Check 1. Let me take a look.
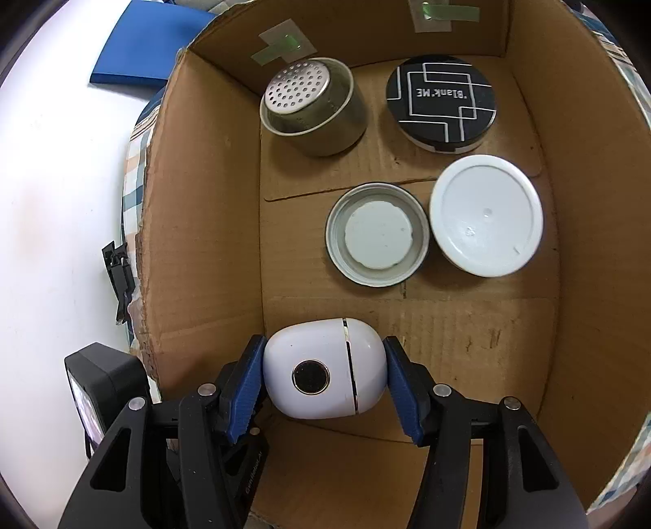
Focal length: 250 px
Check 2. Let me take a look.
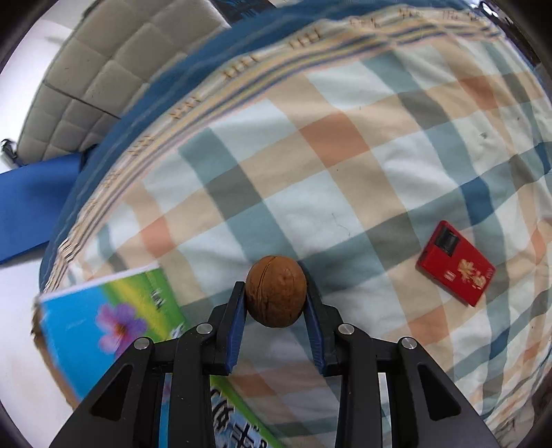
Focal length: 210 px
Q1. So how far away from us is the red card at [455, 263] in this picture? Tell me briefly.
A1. Looks like 4.0in.

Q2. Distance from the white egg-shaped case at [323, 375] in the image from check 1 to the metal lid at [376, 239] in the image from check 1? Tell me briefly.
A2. About 3.6in apart.

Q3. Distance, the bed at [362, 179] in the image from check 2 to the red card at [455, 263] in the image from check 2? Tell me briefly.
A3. Around 3.4in.

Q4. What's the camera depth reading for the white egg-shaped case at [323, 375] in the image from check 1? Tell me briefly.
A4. It's about 3.8in away.

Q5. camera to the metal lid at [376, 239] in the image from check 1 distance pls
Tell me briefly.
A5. Maybe 6.0in.

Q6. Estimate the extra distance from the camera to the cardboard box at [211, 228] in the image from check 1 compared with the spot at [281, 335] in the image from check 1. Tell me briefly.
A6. 2.4in farther.

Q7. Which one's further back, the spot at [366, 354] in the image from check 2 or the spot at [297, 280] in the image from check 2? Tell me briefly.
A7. The spot at [297, 280] in the image from check 2 is more distant.

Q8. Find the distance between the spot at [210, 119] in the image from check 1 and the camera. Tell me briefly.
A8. Close to 6.1in.

